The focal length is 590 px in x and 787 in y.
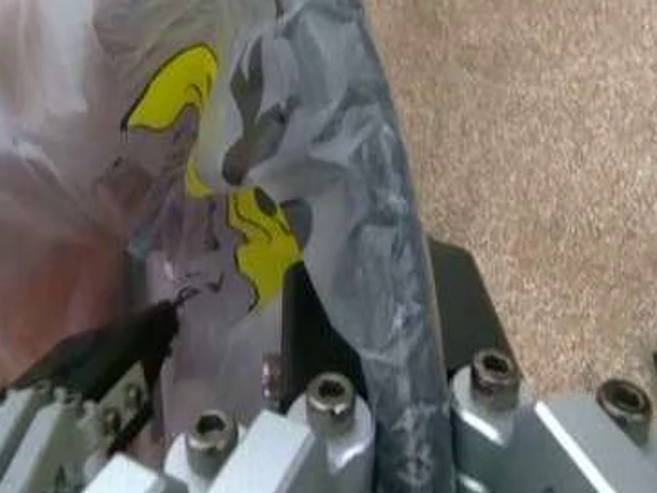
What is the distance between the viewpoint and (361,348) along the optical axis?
10.1 cm

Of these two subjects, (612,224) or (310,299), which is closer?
(310,299)

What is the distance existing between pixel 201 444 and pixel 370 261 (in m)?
0.03

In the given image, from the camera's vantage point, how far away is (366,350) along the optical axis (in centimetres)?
9.9

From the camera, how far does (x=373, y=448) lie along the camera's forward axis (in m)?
0.10

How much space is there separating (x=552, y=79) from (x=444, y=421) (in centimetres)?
32.7

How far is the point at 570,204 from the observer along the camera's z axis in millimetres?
369

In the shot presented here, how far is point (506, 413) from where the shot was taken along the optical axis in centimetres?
9.4

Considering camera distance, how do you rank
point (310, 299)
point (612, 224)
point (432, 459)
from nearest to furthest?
point (432, 459) < point (310, 299) < point (612, 224)

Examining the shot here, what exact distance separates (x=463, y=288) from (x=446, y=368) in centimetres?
2.0

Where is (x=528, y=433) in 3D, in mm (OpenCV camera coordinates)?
(28, 20, 86)

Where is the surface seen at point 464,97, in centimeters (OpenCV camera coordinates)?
(9.1, -7.5, 40.0)

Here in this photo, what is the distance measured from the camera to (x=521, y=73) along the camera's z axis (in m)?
0.39

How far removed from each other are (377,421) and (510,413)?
0.068 ft

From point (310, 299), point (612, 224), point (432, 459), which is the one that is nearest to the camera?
point (432, 459)

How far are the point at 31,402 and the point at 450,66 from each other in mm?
338

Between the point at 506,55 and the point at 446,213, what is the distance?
87 millimetres

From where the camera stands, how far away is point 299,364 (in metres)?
0.10

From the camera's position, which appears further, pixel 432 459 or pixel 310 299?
pixel 310 299

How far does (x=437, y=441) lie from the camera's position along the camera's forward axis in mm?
94

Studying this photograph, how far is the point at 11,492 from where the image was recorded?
0.10 meters

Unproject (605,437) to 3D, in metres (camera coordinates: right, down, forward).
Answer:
(0.036, 0.018, 0.078)
